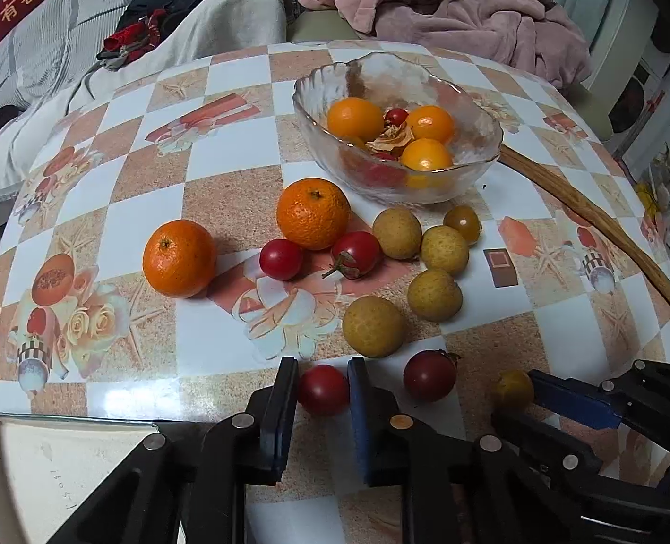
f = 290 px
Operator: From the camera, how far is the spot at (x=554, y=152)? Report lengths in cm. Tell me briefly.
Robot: I'd estimate 22.5 centimeters.
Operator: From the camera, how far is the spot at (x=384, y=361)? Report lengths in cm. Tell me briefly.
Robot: I'd estimate 13.0 centimeters.
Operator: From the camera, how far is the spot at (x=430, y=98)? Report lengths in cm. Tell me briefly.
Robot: I'd estimate 18.5 centimeters.
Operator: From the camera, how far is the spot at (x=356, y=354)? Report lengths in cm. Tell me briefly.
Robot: I'd estimate 13.0 centimeters.
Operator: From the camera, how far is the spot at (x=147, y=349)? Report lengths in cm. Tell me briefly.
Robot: I'd estimate 12.4 centimeters.
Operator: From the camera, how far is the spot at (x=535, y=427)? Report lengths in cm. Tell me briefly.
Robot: I'd estimate 8.7 centimeters.
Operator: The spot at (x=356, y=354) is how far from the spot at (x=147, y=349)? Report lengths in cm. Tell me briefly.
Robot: Estimated: 10.7 centimeters.
